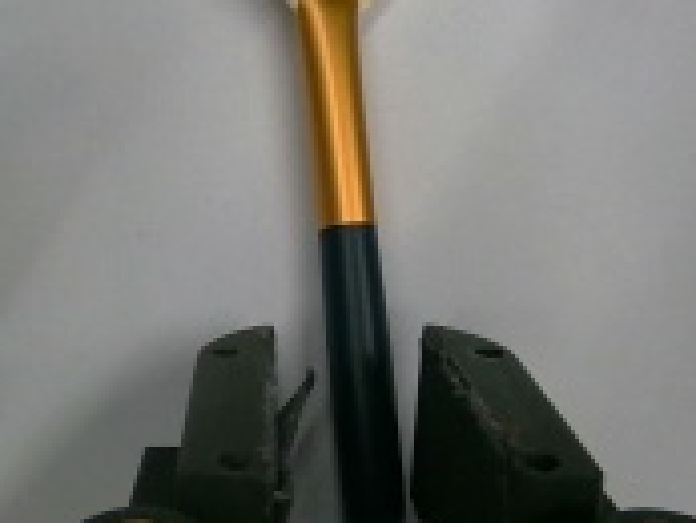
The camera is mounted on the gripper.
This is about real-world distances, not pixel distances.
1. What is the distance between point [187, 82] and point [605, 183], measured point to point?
6 centimeters
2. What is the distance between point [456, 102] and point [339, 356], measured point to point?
4 centimeters
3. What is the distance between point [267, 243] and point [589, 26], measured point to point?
6 centimeters
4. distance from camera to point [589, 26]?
13 centimeters
